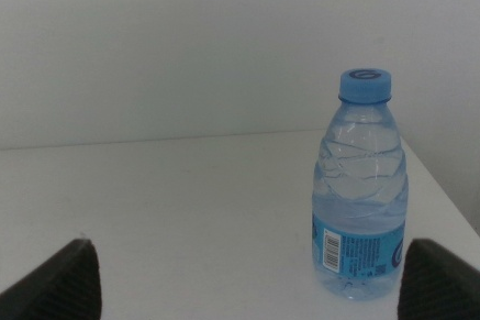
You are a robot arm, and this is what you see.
end effector advance needed to reach the bottle (millimetres): 203
the bottle sideways correction (millimetres): right by 84
